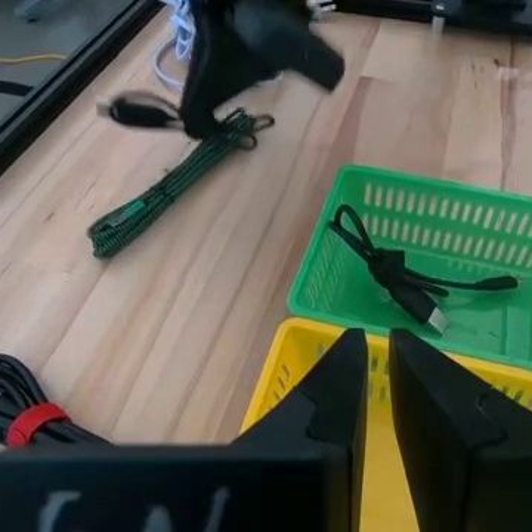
Q1. Gripper aimed at the green plastic basket located at (475, 234), within 2 inches?
A1. No.

Q2. If the end effector travels 19 inches straight along where it's pointed, does it stop short of the green plastic basket located at (475, 234)?
A2. No.

Q3. What's the distance between the gripper's fingertips and the red strap located at (45, 413)?
A3. Approx. 8.4 inches.

